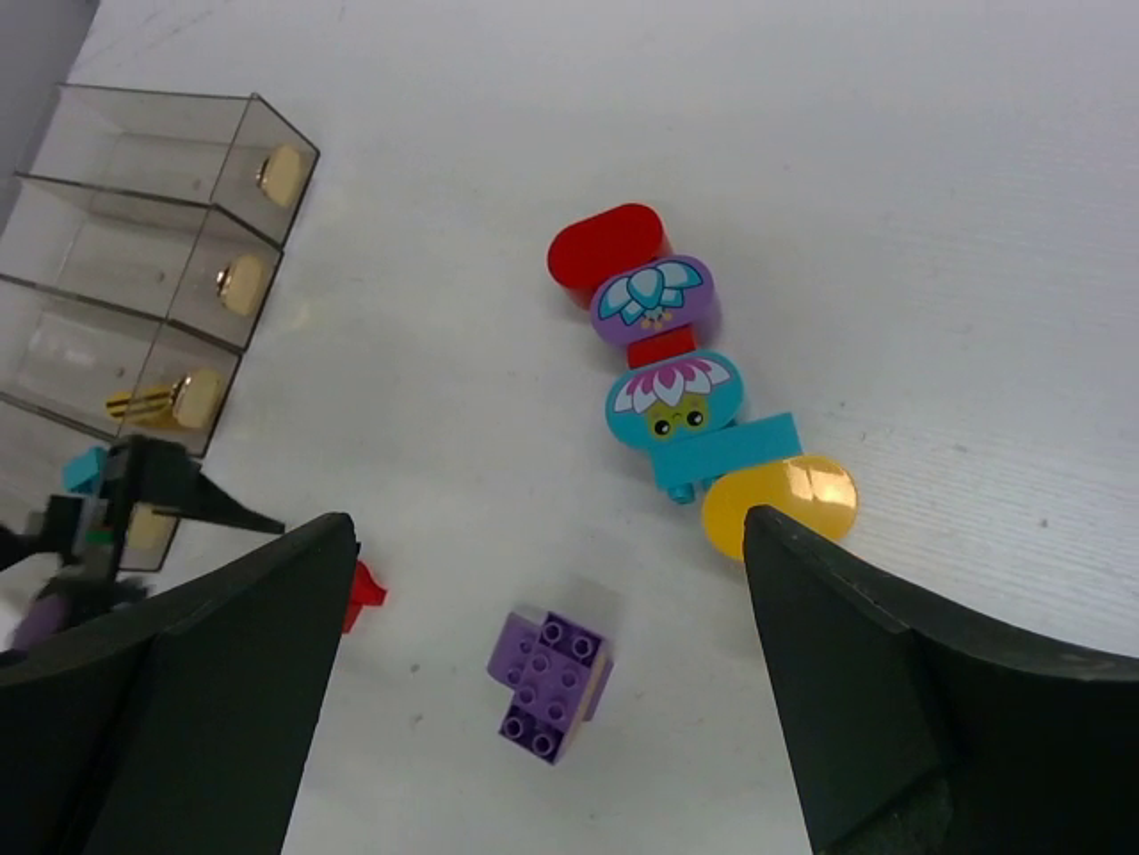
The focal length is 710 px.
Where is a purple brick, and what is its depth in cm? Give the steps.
Location: (520, 633)
Endpoints: (499, 681), (526, 620)
Size in the image = sqrt((526 - 499)**2 + (681 - 620)**2) = 67 px
Real size ~ 3.3 cm
Depth = focal length * real size / size in the image = 710 * 3.3 / 67 = 35.0 cm
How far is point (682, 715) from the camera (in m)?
0.34
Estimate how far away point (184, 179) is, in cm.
55.0
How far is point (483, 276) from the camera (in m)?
0.44
